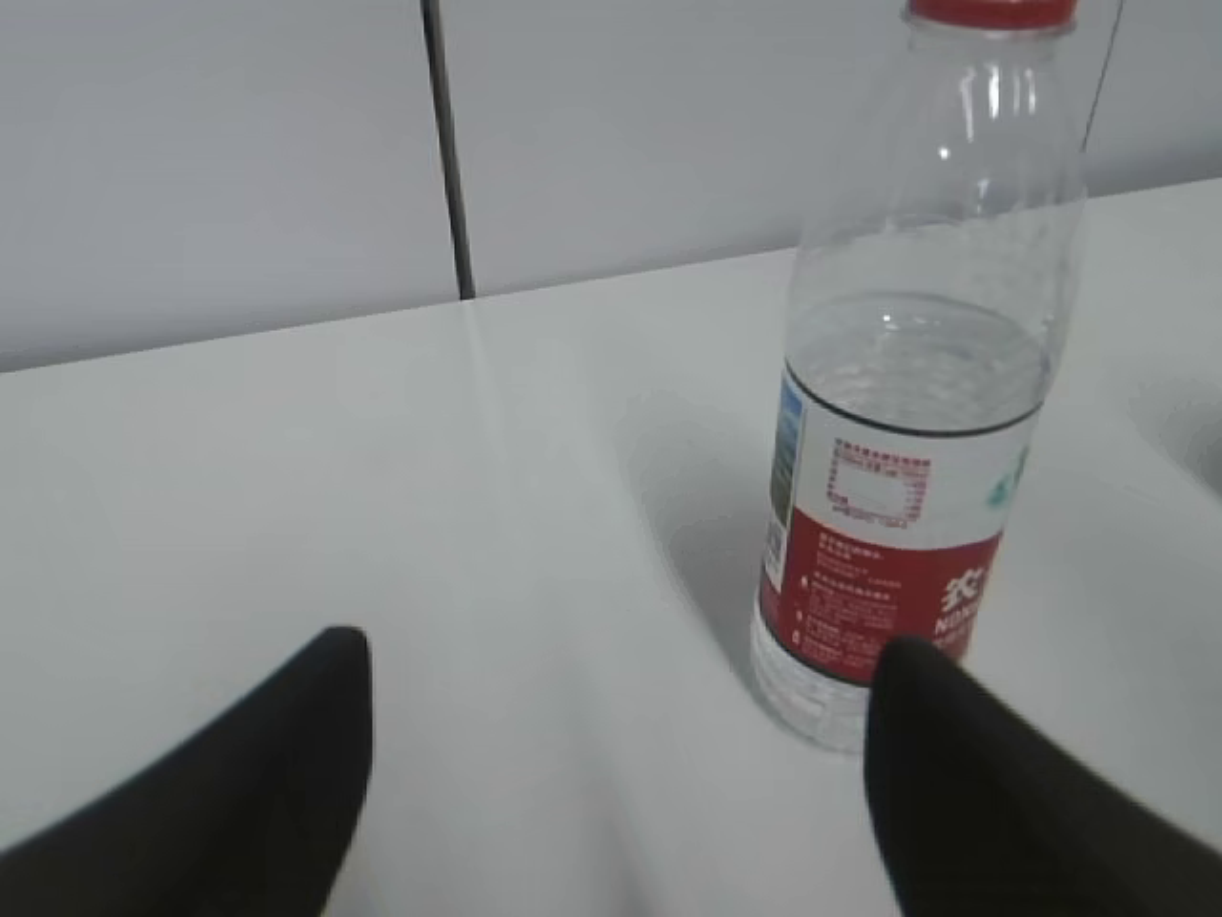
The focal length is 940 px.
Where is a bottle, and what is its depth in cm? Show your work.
Pixel: (936, 272)
Endpoints: (787, 355), (1048, 385)
Span in pixels = √((1048 − 787)² + (385 − 355)²) = 263 px
True span ≈ 5.8 cm
Depth = focal length × true span / span in pixels = 940 × 5.8 / 263 = 20.7 cm
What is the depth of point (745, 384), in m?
0.431
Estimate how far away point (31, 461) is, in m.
0.391
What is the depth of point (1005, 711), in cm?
9.9
